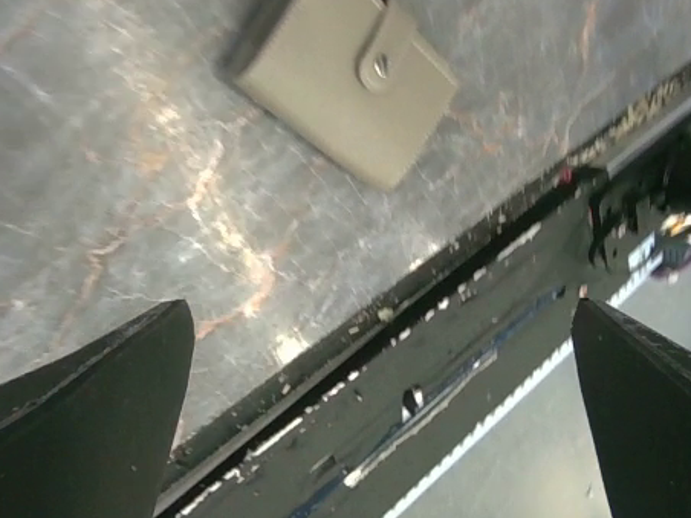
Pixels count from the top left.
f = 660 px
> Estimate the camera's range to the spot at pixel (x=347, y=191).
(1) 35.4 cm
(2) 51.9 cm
1
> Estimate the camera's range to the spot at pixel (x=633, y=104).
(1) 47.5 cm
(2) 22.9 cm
1
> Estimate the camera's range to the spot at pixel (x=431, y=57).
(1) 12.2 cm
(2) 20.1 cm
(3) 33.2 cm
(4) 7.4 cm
3
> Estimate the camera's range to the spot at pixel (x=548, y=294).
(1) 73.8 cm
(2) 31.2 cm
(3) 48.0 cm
3
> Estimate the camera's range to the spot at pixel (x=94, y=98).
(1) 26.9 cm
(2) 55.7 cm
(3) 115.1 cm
1
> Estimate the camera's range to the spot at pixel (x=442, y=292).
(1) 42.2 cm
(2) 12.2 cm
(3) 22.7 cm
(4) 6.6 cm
1
